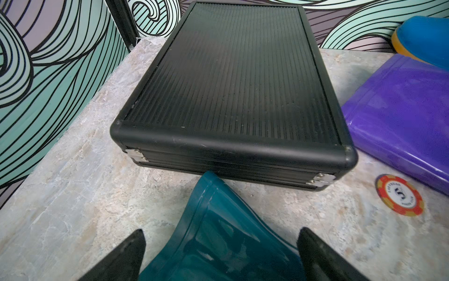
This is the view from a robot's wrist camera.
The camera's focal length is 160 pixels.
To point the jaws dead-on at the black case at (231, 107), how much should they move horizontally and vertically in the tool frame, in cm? 0.9 centimetres to the right, 5.0 centimetres up
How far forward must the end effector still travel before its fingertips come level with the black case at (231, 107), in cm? 8.2 centimetres
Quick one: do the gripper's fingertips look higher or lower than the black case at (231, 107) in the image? lower
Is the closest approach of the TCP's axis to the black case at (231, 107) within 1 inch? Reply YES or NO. NO
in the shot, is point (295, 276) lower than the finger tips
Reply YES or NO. YES
